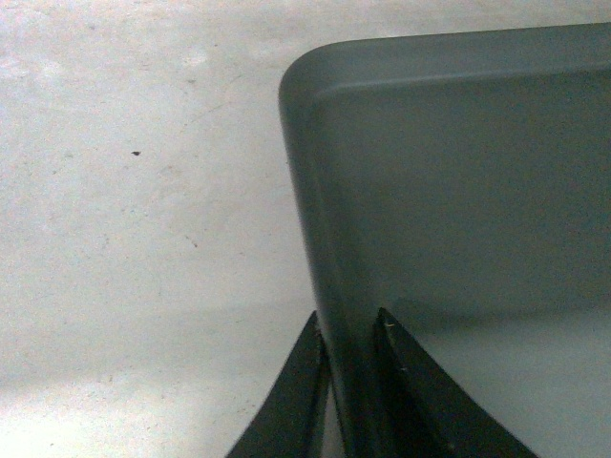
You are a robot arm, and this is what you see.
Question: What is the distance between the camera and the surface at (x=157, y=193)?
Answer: Around 5.2 inches.

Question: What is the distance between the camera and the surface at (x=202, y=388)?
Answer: Around 3.9 inches.

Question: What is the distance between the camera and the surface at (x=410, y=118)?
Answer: Around 5.8 inches.

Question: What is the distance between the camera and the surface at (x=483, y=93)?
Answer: Around 6.2 inches.

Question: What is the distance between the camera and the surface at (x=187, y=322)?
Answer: Around 4.2 inches.

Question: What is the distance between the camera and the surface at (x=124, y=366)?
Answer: Around 4.0 inches.

